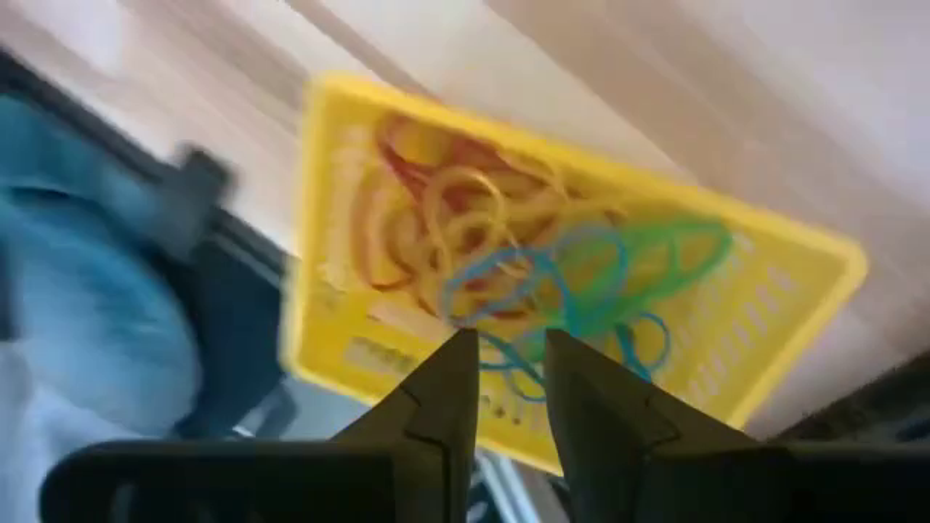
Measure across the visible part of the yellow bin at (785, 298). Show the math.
Actual span: about 15.4 cm
Edges: (297, 222), (777, 380)
Apparent span = sqrt((777 - 297)^2 + (380 - 222)^2) = 505 px
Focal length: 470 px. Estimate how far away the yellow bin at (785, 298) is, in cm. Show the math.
Depth = focal length * actual span / apparent span = 470 * 15.4 / 505 = 14.3 cm
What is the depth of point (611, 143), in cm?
17.4
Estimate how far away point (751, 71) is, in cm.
15.4
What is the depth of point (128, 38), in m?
0.20
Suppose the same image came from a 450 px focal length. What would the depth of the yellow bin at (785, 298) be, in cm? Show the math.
Depth = focal length * actual span / apparent span = 450 * 15.4 / 505 = 13.7 cm
